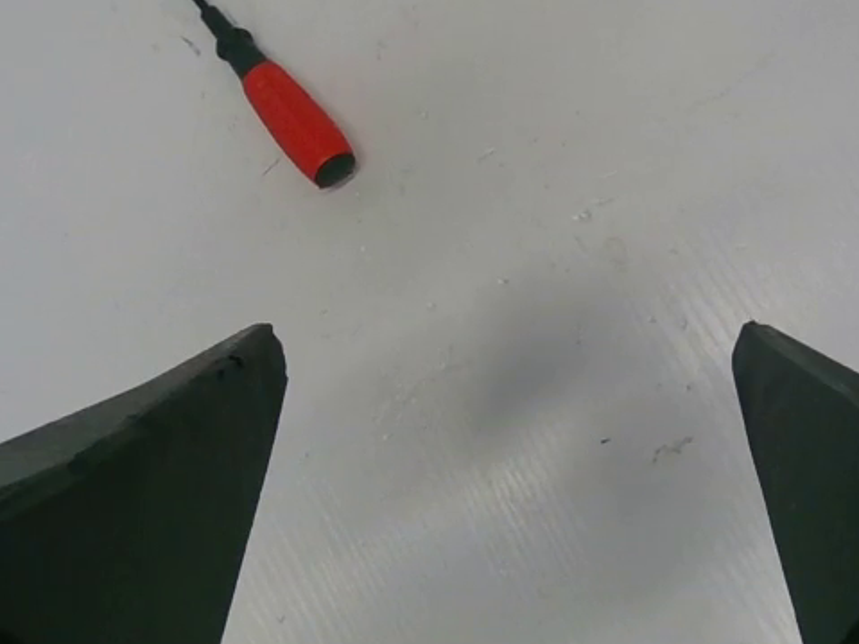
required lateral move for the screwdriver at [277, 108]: left
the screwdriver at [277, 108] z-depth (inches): 11.8
